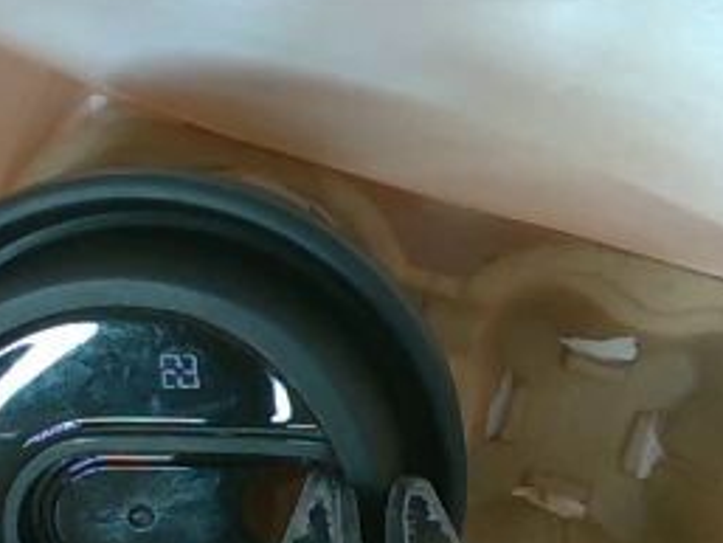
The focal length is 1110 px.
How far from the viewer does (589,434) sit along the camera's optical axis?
312 millimetres

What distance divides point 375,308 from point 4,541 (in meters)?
0.058

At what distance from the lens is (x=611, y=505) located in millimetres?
309

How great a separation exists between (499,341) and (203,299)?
0.617 feet

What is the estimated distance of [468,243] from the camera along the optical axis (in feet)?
1.051

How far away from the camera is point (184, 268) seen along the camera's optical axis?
139 millimetres

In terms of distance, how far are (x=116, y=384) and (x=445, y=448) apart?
4.5 centimetres

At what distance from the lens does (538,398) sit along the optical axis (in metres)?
0.313

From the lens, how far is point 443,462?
0.497ft

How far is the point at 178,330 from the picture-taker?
137 millimetres

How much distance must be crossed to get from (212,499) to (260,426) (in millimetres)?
13

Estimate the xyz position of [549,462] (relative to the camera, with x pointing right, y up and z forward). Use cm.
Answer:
(5.4, -5.5, 31.3)

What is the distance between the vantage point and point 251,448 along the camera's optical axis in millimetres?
139

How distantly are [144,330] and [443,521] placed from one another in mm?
44

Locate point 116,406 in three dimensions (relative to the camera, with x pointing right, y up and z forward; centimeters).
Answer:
(-3.1, -1.7, 13.9)

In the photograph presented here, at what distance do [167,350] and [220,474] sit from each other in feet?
0.062

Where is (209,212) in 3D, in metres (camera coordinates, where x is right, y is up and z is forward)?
(-0.020, 0.008, 0.146)

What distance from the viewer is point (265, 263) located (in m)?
0.145
